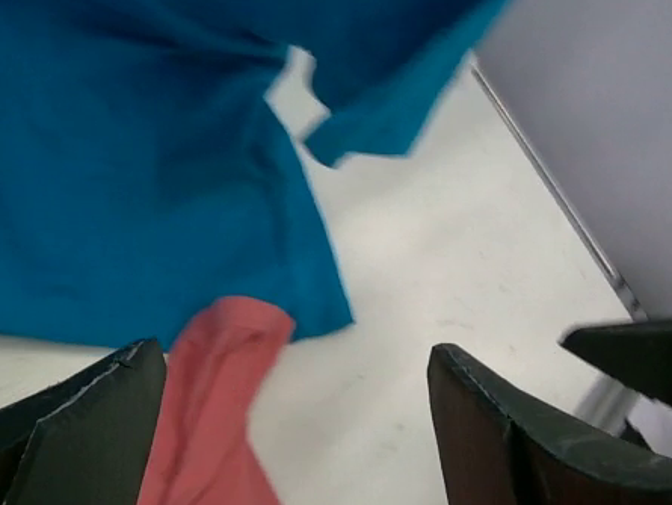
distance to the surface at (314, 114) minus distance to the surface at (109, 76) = 0.103 m.
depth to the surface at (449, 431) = 0.122 m.
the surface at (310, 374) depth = 0.416 m.
